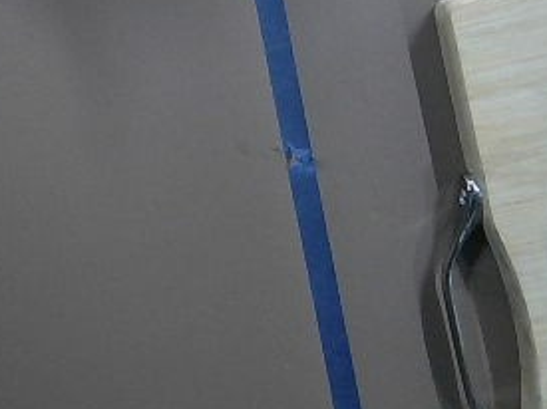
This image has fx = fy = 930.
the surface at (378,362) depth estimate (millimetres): 354
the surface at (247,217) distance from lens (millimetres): 341
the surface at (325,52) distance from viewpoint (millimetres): 332
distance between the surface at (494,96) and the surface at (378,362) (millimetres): 106
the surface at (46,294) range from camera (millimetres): 340
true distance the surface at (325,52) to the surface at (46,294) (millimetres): 135
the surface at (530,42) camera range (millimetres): 322
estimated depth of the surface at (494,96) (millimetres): 325
